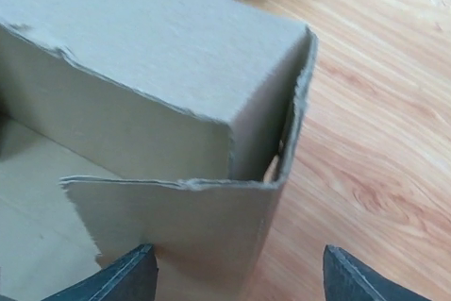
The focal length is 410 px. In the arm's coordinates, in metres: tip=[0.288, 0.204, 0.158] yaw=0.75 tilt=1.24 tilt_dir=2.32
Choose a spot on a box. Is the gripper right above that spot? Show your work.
Box: at (78, 122)
Where the gripper would land: (225, 263)
Error right in the picture: about -0.101 m
Error up in the picture: about 0.110 m
Picture right, in the arm's axes = (cos(yaw), sin(yaw)) = (cos(0.75), sin(0.75)) = (0.732, 0.682)
Picture up, in the arm's axes = (-sin(yaw), cos(yaw)) = (-0.682, 0.732)
Move = error right * picture right + error up * picture up = -0.101 * (0.732, 0.682) + 0.110 * (-0.682, 0.732) = (-0.149, 0.012) m
New position = tip + move = (0.288, 0.204) + (-0.149, 0.012) = (0.139, 0.216) m
Length of the move = sqrt((-0.149)^2 + 0.012^2) = 0.149 m
Lined up (within 0.02 m)? 0.149 >= 0.02, so no
